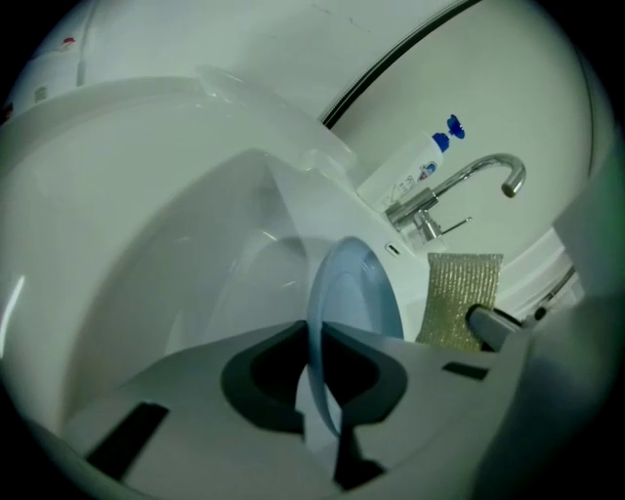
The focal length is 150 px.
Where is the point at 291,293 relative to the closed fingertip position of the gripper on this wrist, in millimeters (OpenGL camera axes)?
(-37, -10, -102)

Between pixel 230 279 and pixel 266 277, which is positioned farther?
pixel 266 277

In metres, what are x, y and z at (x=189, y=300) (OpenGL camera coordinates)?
(-0.135, -0.056, -0.132)

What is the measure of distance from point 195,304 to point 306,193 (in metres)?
0.198

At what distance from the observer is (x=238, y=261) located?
189 millimetres

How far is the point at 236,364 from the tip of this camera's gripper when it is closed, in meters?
0.073

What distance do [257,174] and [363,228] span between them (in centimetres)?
18.6

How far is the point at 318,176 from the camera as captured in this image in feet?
0.618

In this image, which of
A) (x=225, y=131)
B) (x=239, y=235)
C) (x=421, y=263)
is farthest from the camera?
(x=421, y=263)

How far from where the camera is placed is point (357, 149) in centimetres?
35.5

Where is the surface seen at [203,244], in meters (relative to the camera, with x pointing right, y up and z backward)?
(-0.130, 0.007, -0.154)

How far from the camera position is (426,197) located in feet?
0.784

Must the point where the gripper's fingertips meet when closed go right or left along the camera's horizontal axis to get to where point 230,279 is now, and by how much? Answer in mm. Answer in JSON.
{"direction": "left", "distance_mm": 112}

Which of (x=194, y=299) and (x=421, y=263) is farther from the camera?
(x=421, y=263)

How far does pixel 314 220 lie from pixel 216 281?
0.540 feet

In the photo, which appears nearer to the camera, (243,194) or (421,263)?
(243,194)

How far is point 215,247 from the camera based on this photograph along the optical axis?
0.167m

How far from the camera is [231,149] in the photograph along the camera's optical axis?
4.64 inches

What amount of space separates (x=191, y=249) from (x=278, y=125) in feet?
0.765

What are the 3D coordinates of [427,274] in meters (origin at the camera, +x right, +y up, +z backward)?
(0.325, -0.069, -0.350)

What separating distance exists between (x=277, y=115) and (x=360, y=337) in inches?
12.25

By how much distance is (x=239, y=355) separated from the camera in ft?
0.180

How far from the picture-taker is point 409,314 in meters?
0.398

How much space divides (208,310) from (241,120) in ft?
0.864

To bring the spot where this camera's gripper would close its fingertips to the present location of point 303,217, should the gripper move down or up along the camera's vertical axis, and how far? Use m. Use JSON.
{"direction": "up", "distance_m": 0.105}

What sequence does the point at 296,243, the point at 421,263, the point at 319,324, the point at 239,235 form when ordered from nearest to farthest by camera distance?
the point at 319,324, the point at 239,235, the point at 296,243, the point at 421,263

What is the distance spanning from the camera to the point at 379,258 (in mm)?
292
